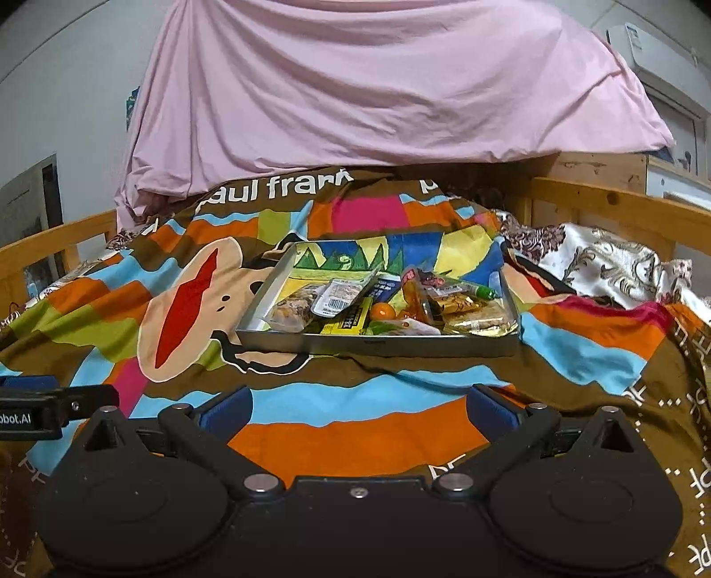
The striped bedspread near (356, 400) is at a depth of 300 mm.
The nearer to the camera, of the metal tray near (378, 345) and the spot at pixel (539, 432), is the spot at pixel (539, 432).
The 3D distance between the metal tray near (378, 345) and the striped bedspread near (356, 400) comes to 76 mm.
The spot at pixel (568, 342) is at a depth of 283 mm.
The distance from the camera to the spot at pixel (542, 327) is 340 mm.
